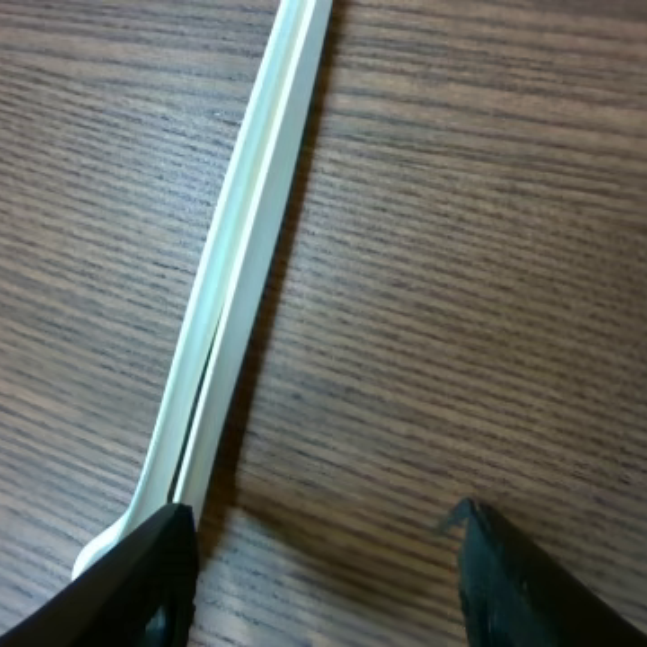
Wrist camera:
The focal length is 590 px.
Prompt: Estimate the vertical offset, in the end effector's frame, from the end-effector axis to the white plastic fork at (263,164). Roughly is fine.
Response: Jog 0.05 meters up.

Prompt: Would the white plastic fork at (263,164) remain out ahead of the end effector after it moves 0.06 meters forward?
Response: No.

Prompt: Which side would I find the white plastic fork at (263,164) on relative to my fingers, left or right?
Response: Confirmed: left.

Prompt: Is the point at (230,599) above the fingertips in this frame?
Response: No.

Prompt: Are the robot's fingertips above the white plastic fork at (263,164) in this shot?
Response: No.

